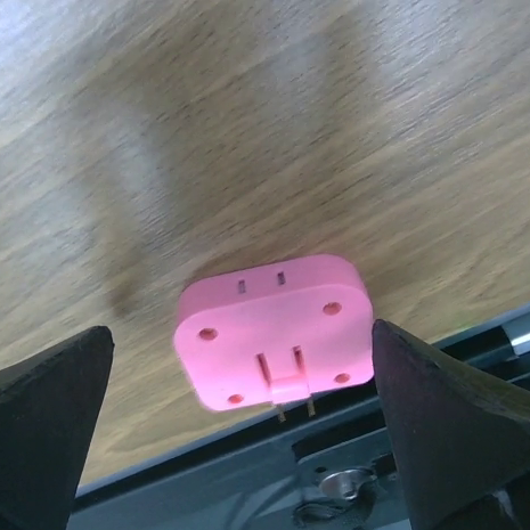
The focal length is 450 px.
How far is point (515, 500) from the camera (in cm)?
6.5
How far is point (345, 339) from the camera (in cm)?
14.7
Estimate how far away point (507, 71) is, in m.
0.116
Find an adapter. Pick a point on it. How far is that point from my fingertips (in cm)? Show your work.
Where the fingertips would meet: at (240, 335), depth ≈ 14.9 cm
Adapter: at (271, 329), depth ≈ 14.2 cm
Forward = object depth − fingertip depth = 14.2 − 14.9 = -0.7 cm
Right of the fingertips ≈ 1.0 cm
Down from the fingertips ≈ -0.2 cm
Straight-line distance = √(forward² + right² + down²) = √((-0.7)² + 1.0² + (-0.2)²) = 1.2 cm
